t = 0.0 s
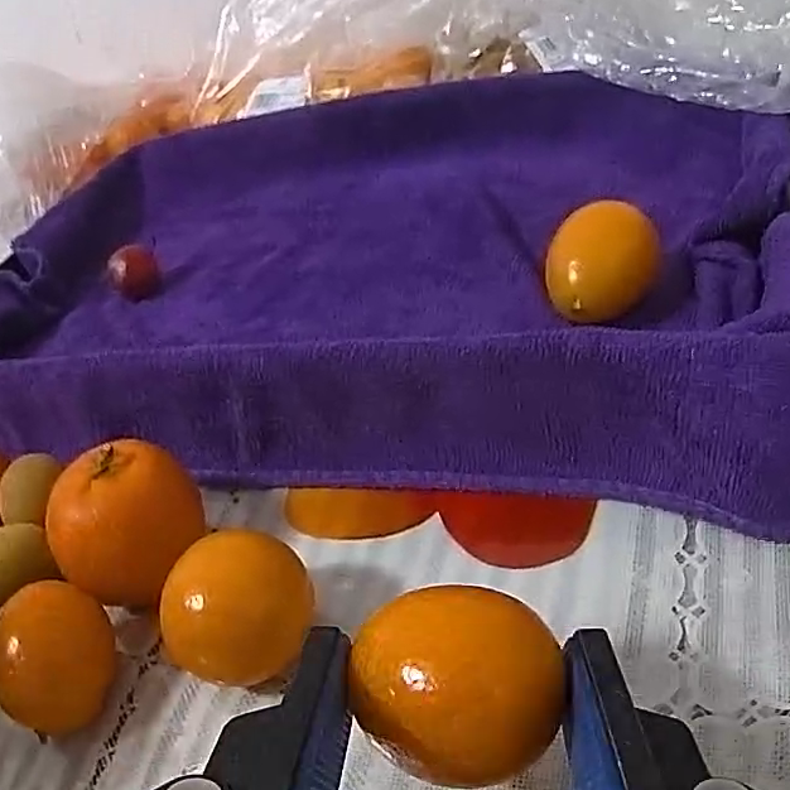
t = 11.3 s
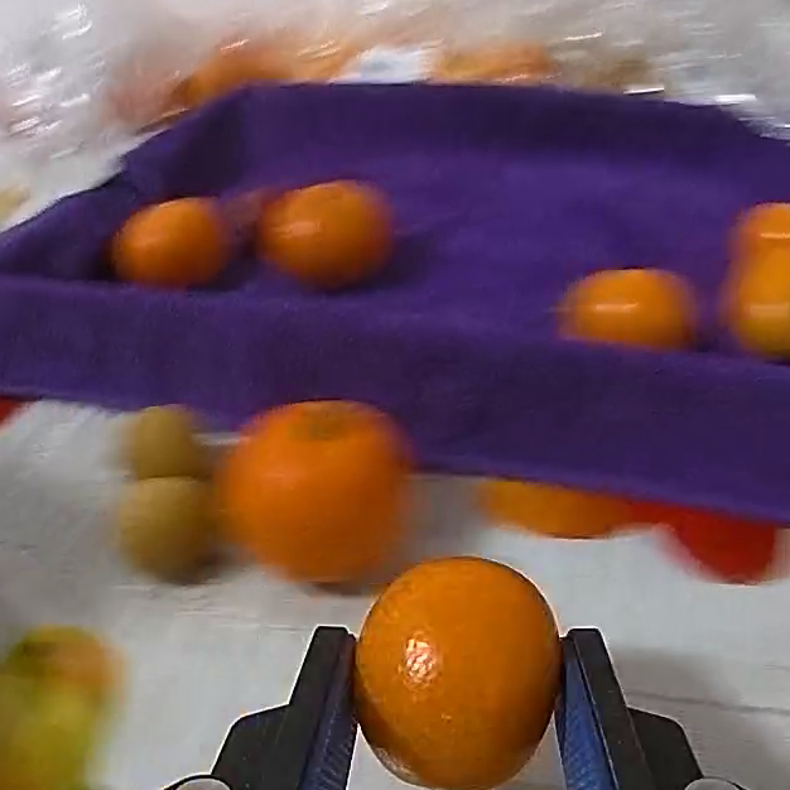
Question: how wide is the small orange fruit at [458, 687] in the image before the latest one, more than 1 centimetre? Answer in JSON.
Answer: {"result": true}

